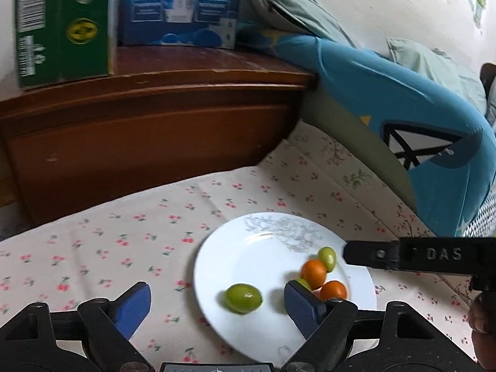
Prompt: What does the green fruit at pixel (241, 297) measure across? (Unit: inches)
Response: Roughly 1.4 inches.

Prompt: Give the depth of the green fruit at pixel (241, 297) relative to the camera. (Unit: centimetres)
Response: Its depth is about 25.1 centimetres.

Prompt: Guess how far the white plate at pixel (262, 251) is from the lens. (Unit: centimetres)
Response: Estimated at 32.5 centimetres.

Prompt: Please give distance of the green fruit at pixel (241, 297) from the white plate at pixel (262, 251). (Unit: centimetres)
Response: Around 8.6 centimetres.

